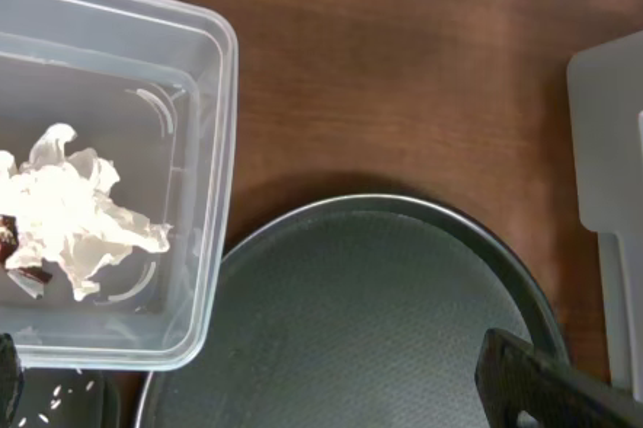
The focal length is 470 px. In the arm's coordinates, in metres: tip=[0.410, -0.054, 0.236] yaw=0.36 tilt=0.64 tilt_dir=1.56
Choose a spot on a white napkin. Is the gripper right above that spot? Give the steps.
White napkin: pixel (82, 233)
Going straight down, the gripper lands at: (160, 284)
Offset right in the picture ≈ -0.050 m
Offset up in the picture ≈ 0.033 m
Picture right, in the arm's axes = (cos(yaw), sin(yaw)) = (cos(0.36), sin(0.36)) = (0.936, 0.352)
Picture up, in the arm's axes = (-sin(yaw), cos(yaw)) = (-0.352, 0.936)
Move = offset right × picture right + offset up × picture up = -0.050 × (0.936, 0.352) + 0.033 × (-0.352, 0.936) = (-0.058, 0.013) m
New position = tip + move = (0.410, -0.054) + (-0.058, 0.013) = (0.352, -0.041) m
Distance to move = √((-0.058)² + 0.013²) = 0.059 m
Lined up (within 0.02 m)? 0.059 ≥ 0.02, so no
